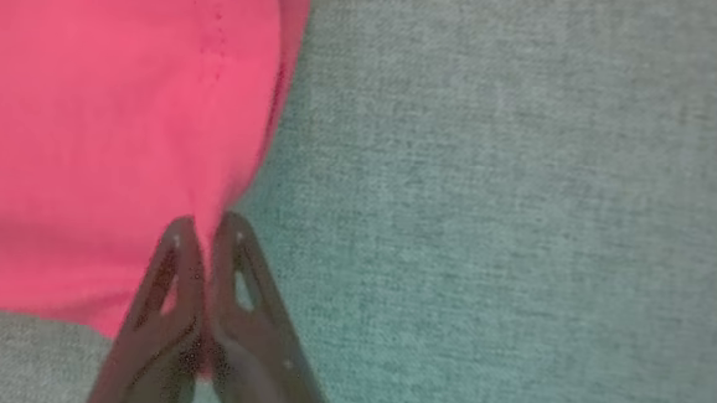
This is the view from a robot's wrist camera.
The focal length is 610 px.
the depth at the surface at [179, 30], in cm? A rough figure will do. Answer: Somewhere near 12 centimeters.
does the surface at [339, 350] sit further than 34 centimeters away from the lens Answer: No
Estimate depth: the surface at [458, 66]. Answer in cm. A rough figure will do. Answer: Roughly 14 centimeters.
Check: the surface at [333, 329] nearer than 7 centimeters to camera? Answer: No
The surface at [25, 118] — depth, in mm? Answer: 119 millimeters, roughly.
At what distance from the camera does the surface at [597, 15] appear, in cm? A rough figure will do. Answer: That's 15 centimeters.
